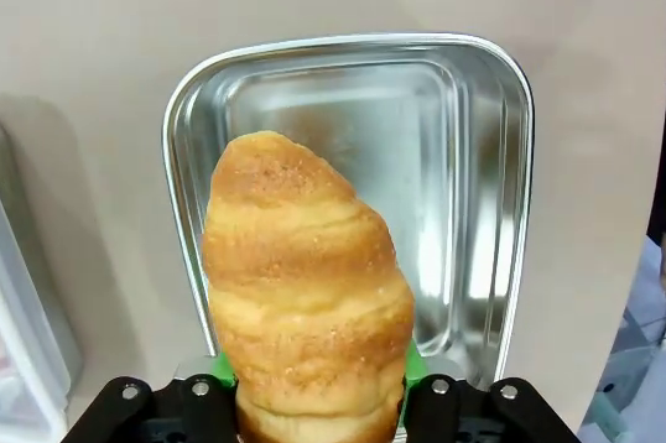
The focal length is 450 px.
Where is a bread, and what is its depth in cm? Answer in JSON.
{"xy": [306, 298], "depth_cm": 9.3}
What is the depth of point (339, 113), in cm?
19.4
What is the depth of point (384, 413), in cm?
9.9
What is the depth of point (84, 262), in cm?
21.9
